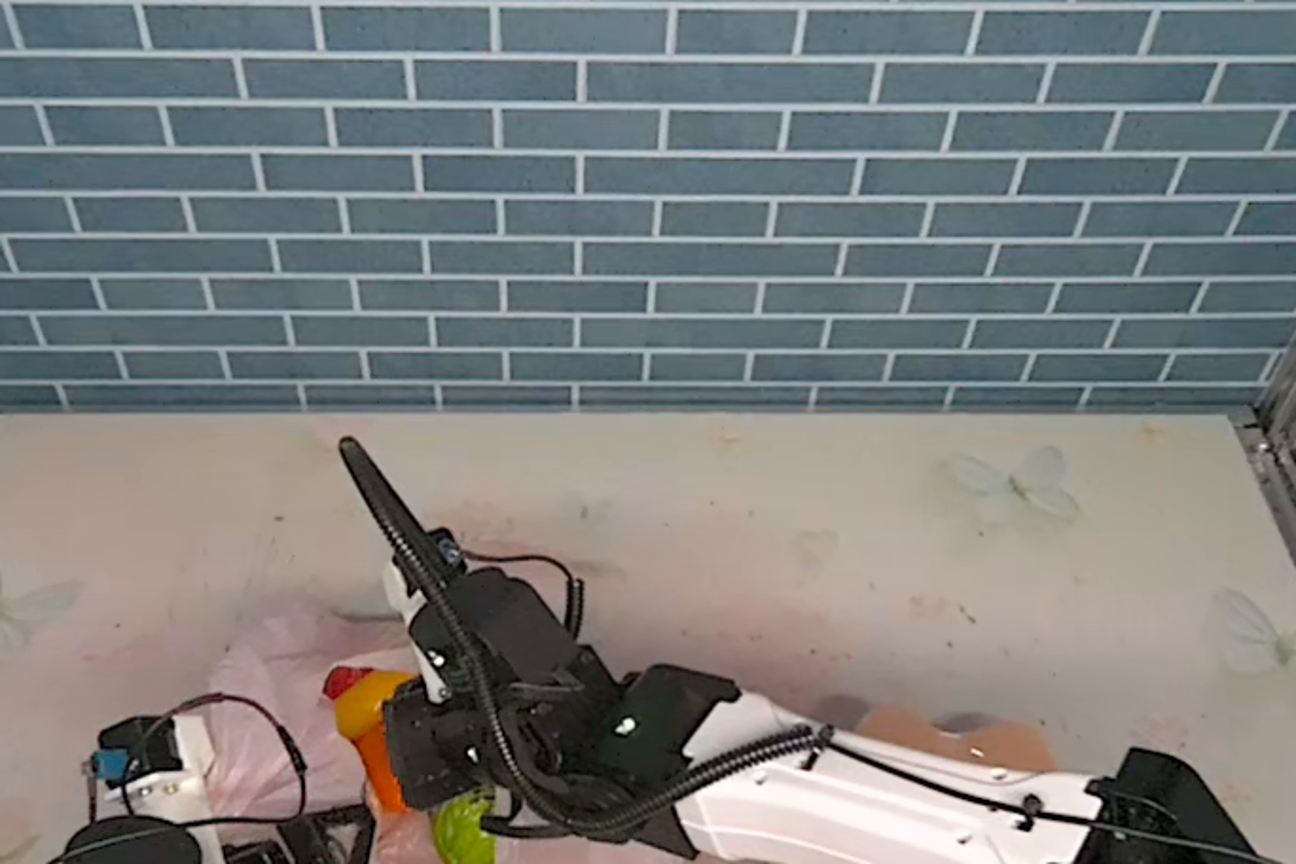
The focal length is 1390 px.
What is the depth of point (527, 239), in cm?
112.9
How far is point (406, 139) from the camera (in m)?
1.057
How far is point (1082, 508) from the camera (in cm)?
118.1
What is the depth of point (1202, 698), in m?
1.059
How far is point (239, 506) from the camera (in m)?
1.179
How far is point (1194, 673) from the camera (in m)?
1.072
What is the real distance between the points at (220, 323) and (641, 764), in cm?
71.6
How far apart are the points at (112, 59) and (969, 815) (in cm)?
80.6
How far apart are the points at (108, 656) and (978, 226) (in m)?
0.767
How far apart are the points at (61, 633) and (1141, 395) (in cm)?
95.7
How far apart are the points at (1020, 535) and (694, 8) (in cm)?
50.8
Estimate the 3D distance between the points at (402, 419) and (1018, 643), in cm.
56.2
